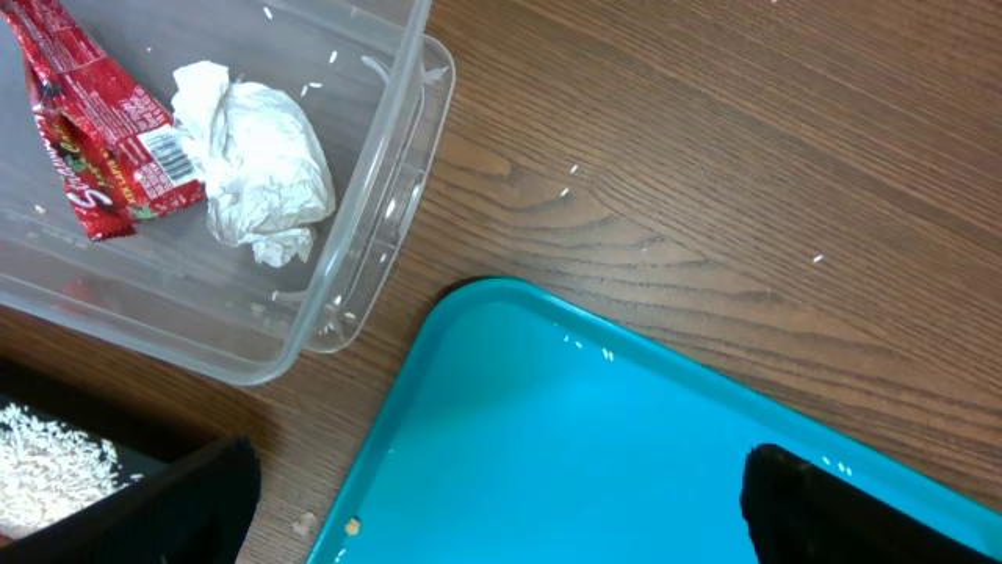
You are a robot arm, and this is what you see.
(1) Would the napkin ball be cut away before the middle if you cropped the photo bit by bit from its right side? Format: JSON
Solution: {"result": "no"}
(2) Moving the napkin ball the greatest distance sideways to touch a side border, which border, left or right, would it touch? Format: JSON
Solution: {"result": "right"}
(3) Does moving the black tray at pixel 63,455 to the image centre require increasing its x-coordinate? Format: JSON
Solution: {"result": "yes"}
